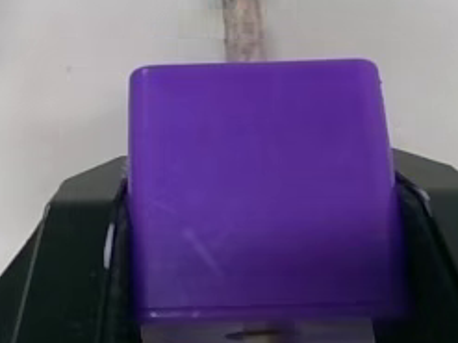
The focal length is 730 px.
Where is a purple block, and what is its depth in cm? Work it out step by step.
Pixel: (262, 191)
Edges: (128, 197), (393, 189)
Size in pixels = √((393 − 128)² + (197 − 189)²) = 265 px
True size ≈ 2.7 cm
Distance from the camera = focal length × true size / size in pixels = 730 × 2.7 / 265 = 7.4 cm
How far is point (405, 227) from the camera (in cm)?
7.5
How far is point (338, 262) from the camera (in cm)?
7.2
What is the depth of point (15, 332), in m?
0.06
